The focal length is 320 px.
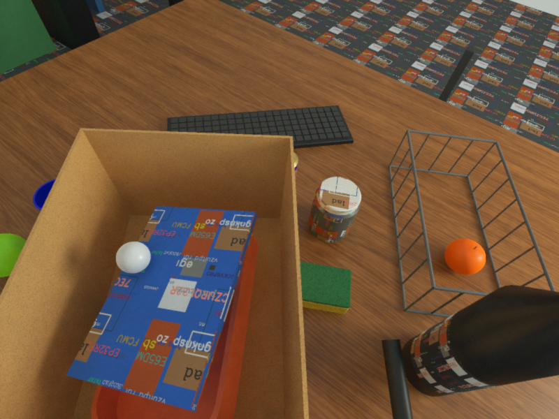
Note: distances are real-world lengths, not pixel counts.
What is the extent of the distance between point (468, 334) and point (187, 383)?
0.302 metres

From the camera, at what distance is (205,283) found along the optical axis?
38.4cm

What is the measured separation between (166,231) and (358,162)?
481mm

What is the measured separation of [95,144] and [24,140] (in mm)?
394

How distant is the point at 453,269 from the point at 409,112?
467 millimetres

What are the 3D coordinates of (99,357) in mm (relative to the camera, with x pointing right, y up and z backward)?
(-200, -164, -359)

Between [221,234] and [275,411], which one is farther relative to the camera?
[275,411]

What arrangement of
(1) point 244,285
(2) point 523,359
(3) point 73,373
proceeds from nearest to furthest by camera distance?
(2) point 523,359
(3) point 73,373
(1) point 244,285

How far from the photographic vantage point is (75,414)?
447 millimetres

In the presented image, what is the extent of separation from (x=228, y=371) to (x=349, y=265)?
30.5cm

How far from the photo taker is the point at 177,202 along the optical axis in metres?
0.599

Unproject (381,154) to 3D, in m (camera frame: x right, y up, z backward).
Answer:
(0.244, 0.131, -0.775)

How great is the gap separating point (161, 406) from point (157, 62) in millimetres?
867

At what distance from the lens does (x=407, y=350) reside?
50.3 cm

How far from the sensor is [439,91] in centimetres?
243.7

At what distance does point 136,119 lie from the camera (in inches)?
30.98

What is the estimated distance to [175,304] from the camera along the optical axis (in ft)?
1.237

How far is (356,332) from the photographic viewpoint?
537 millimetres

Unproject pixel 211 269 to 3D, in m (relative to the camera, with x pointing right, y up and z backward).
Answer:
(-0.083, -0.074, -0.394)

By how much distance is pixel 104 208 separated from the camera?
0.523 meters

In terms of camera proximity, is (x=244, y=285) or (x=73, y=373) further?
(x=244, y=285)

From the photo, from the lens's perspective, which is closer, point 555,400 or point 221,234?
point 221,234

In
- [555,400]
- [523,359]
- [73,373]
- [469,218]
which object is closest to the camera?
[523,359]
